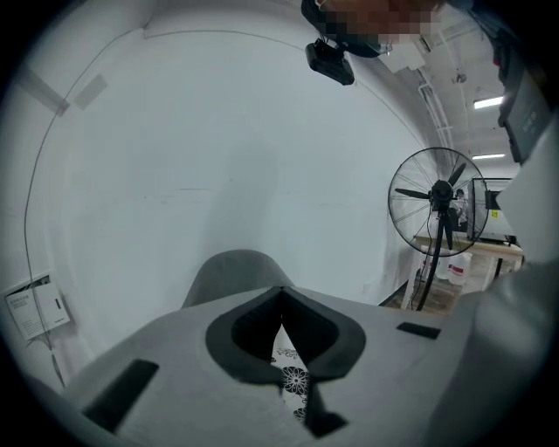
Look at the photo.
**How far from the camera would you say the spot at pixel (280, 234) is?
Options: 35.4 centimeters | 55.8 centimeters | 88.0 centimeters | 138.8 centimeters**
55.8 centimeters

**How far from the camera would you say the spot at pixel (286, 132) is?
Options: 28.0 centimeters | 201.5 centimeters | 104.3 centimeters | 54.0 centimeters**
54.0 centimeters

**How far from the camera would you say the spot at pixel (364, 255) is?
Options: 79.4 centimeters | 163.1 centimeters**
79.4 centimeters

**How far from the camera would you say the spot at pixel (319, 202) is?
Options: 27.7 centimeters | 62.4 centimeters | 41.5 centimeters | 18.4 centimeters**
62.4 centimeters

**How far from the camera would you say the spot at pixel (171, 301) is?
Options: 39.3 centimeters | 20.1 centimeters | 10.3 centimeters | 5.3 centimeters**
39.3 centimeters

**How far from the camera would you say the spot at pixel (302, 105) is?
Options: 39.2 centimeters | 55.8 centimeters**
55.8 centimeters

